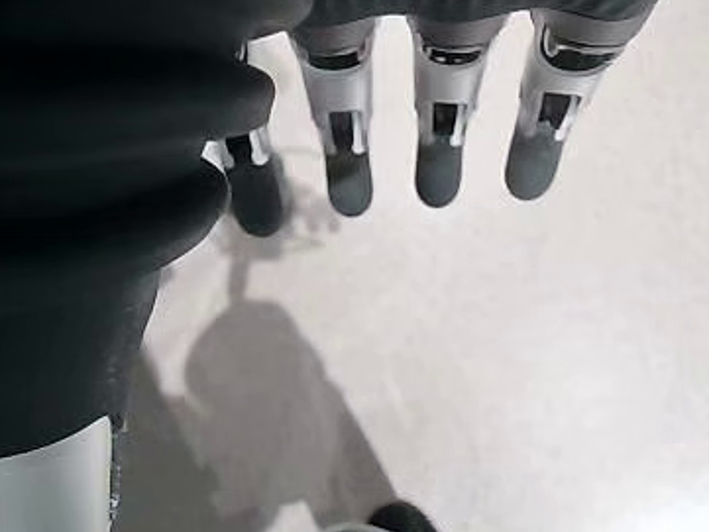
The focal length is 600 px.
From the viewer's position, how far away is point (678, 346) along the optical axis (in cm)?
44.5

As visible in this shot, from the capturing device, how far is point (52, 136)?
4.7 cm

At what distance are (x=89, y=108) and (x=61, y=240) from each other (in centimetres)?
1.1

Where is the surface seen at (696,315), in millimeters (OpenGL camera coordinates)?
(262, -38, -446)

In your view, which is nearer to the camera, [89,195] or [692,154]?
[89,195]

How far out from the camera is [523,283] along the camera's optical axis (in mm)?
486

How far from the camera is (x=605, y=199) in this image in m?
0.479

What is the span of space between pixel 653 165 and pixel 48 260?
505mm

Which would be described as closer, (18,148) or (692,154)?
(18,148)

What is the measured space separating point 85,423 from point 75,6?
40mm

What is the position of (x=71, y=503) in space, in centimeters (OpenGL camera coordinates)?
(-3.1, -2.6, -6.7)

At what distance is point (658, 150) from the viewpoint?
1.556 ft

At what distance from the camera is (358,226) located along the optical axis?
52.8 cm

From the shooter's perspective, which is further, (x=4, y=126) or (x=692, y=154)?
(x=692, y=154)

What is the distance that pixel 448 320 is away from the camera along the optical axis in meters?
0.497

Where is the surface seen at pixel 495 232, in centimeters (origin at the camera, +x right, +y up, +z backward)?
(11.9, 2.7, -49.8)

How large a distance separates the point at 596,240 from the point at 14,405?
1.565ft

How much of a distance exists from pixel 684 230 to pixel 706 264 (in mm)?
30

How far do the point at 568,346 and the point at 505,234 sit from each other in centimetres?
10.4

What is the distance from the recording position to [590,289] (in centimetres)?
47.1

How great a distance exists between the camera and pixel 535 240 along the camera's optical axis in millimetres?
489
